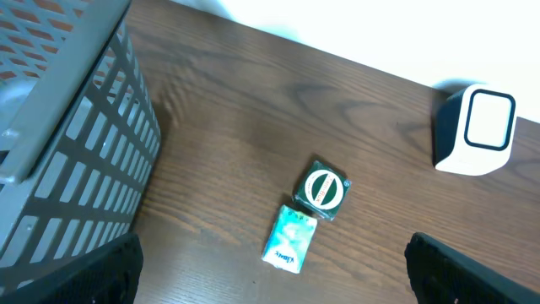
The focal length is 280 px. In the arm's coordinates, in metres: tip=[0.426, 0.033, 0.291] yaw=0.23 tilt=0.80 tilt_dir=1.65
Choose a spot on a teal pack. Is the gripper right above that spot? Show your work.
Teal pack: pixel (288, 245)
Going straight down, the gripper lands at: (238, 246)
Error right in the picture ≈ 0.062 m
Error up in the picture ≈ 0.002 m
Picture right, in the arm's axes = (cos(yaw), sin(yaw)) = (cos(0.23), sin(0.23)) = (0.974, 0.228)
Picture up, in the arm's axes = (-sin(yaw), cos(yaw)) = (-0.228, 0.974)
Move = error right * picture right + error up * picture up = 0.062 * (0.974, 0.228) + 0.002 * (-0.228, 0.974) = (0.060, 0.016) m
Target = tip + move = (0.426, 0.033) + (0.060, 0.016) = (0.486, 0.049) m
Distance to move = sqrt(0.060^2 + 0.016^2) = 0.062 m
Lined up (within 0.02 m)? 0.062 >= 0.02, so no
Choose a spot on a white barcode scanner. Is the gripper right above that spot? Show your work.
White barcode scanner: pixel (475, 119)
Going straight down, the gripper lands at: (238, 246)
Error right in the picture ≈ 0.330 m
Error up in the picture ≈ 0.176 m
Picture right, in the arm's axes = (cos(yaw), sin(yaw)) = (cos(0.23), sin(0.23)) = (0.974, 0.228)
Picture up, in the arm's axes = (-sin(yaw), cos(yaw)) = (-0.228, 0.974)
Move = error right * picture right + error up * picture up = 0.330 * (0.974, 0.228) + 0.176 * (-0.228, 0.974) = (0.281, 0.247) m
Target = tip + move = (0.426, 0.033) + (0.281, 0.247) = (0.707, 0.280) m
Distance to move = sqrt(0.281^2 + 0.247^2) = 0.374 m
Lined up (within 0.02 m)? 0.374 >= 0.02, so no
